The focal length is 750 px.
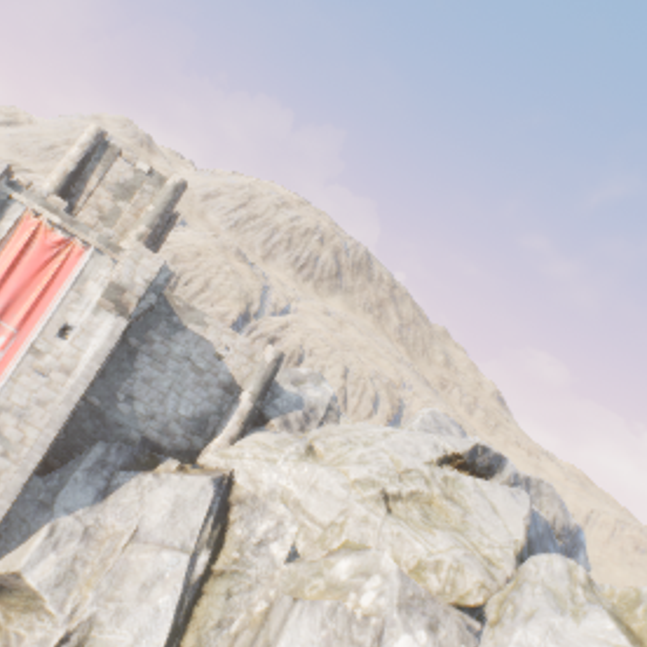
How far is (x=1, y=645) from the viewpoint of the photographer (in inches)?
1074

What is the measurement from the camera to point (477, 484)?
110 ft

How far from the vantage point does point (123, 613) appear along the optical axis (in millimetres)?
27718

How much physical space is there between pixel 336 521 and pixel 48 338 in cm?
1344

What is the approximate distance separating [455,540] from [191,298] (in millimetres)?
44350

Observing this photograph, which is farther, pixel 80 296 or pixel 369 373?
pixel 369 373

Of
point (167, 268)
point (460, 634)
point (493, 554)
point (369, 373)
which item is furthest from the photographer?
point (369, 373)

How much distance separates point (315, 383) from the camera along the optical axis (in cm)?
3775

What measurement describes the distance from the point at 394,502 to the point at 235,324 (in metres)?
40.5

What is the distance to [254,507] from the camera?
1232 inches

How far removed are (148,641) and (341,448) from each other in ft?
35.1

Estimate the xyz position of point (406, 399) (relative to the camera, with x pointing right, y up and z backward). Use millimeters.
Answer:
(7843, -7113, -74438)

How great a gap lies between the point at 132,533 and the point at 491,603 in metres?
13.5

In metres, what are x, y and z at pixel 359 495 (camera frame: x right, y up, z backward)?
(1.33, -6.66, -30.50)

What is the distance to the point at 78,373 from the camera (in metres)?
29.7

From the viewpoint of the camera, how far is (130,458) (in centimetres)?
3240

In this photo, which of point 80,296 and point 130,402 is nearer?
point 80,296

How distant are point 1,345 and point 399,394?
4870 centimetres

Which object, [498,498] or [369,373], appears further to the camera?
[369,373]

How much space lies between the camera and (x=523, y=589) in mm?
25826

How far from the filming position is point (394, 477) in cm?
3201

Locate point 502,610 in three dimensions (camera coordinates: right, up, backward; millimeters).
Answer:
(5743, -9224, -25856)

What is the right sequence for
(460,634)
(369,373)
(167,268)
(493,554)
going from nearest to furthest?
1. (460,634)
2. (493,554)
3. (167,268)
4. (369,373)
